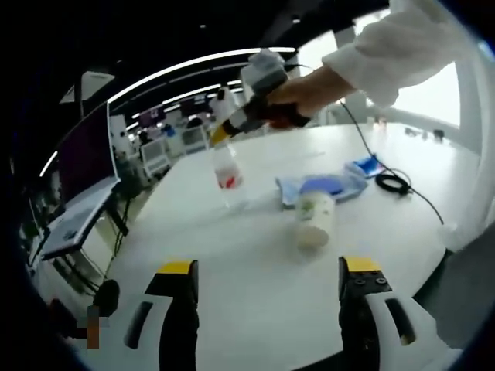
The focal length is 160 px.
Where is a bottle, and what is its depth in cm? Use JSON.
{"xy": [226, 168], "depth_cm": 32.1}
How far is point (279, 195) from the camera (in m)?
0.415
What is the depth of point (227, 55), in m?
3.164
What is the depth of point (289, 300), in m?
0.180
